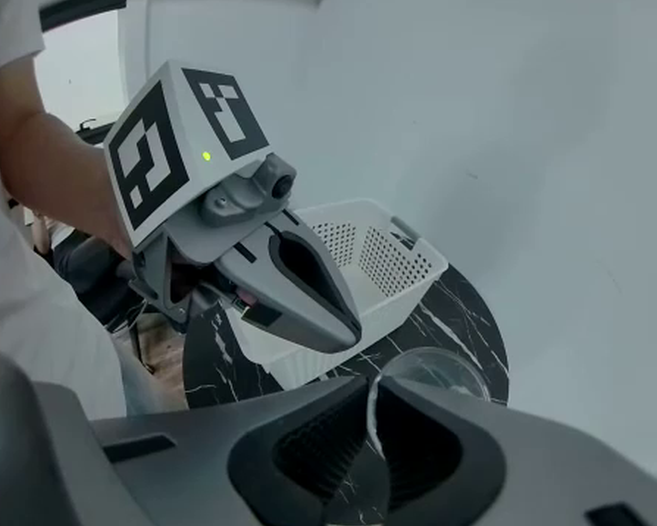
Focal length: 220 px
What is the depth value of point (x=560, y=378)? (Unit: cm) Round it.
That's 36 cm.
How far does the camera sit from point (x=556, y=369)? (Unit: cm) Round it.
Point (x=556, y=369) sits about 37 cm away.
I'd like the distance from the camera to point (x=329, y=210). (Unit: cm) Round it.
Roughly 47 cm.
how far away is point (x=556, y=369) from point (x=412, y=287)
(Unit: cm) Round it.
About 56 cm apart.
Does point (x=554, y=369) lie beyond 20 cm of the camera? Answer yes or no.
Yes
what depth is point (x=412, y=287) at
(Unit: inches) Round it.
The depth is 12 in.
